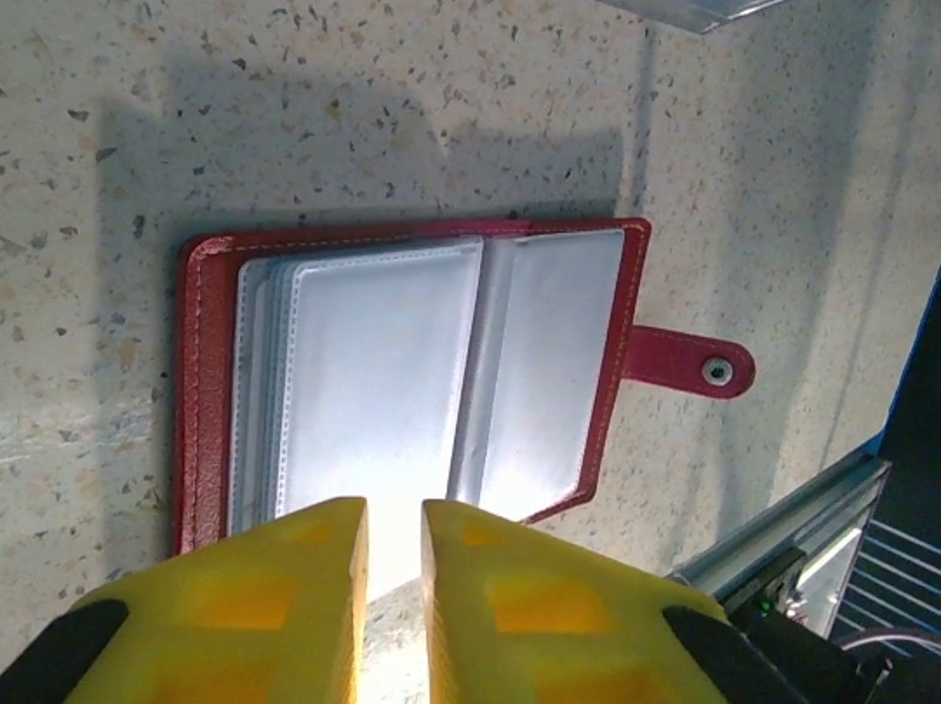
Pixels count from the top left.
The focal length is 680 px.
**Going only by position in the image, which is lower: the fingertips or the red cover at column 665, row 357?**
the fingertips

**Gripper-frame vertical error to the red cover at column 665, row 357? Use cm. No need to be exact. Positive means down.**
6

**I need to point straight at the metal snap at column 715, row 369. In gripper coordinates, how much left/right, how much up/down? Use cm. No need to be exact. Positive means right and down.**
[11, 6]

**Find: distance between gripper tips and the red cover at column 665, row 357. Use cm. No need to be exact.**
18

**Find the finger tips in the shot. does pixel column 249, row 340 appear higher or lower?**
higher

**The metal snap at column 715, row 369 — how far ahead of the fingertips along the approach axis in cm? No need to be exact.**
13

